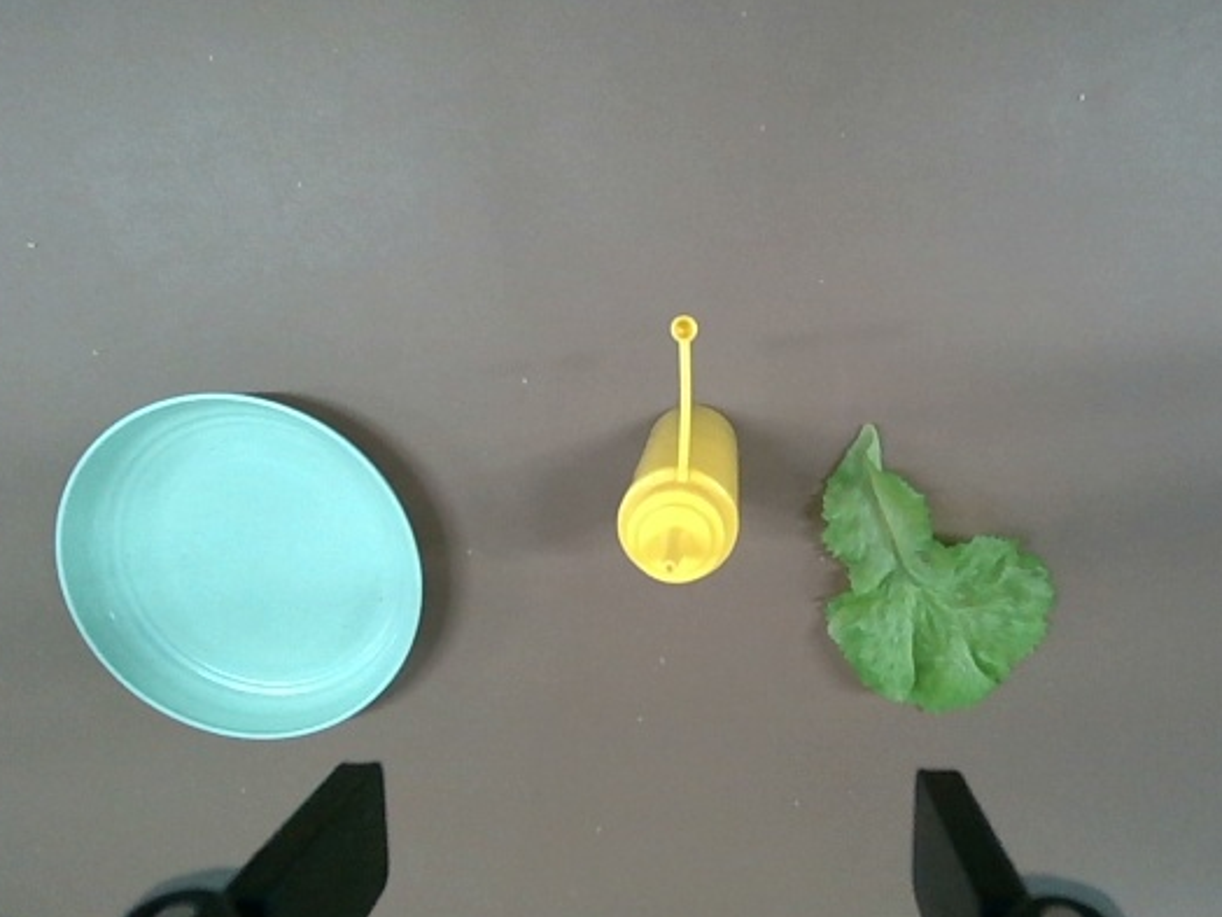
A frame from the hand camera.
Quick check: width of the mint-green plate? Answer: About 19.7 centimeters.
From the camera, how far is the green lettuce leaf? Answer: About 49.9 centimeters.
